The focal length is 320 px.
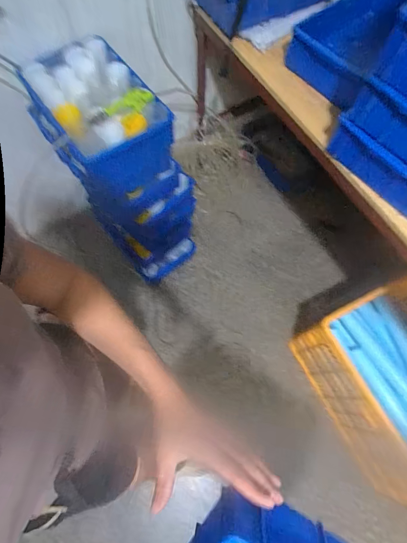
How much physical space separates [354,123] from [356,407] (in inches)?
33.98

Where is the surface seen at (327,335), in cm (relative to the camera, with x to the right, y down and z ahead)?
(40.6, 20.9, 104.0)

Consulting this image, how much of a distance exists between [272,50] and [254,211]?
74.9cm

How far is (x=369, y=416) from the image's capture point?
39.78 inches

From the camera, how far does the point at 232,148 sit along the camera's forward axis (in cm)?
144.6

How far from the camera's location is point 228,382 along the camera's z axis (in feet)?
4.24

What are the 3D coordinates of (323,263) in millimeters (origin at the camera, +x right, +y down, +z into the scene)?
(574, -40, 1515)

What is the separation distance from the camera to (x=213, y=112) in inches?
53.61

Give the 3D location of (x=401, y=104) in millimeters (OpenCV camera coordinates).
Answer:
(363, -306, 582)

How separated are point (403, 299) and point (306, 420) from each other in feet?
1.92

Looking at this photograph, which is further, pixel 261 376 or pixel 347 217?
pixel 347 217

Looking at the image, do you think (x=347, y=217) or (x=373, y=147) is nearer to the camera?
(x=373, y=147)

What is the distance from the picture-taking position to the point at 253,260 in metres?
1.48

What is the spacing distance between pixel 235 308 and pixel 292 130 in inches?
31.38

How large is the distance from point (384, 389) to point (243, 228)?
0.87 metres

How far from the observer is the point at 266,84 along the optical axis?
0.82 meters

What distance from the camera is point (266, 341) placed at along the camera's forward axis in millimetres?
1352

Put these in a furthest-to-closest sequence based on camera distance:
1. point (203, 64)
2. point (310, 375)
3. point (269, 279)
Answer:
point (269, 279), point (310, 375), point (203, 64)

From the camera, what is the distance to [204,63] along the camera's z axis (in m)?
1.03

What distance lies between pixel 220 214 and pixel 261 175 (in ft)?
0.95

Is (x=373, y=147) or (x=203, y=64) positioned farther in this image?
(x=203, y=64)

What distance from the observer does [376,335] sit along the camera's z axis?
125.9 centimetres

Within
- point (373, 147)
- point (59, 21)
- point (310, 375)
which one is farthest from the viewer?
point (310, 375)
